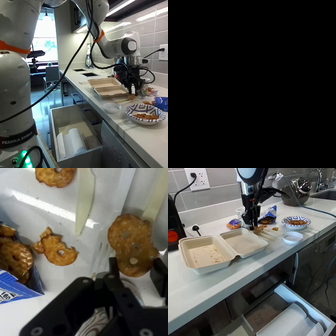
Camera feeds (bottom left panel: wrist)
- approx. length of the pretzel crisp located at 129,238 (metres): 0.061
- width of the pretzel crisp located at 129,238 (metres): 0.036
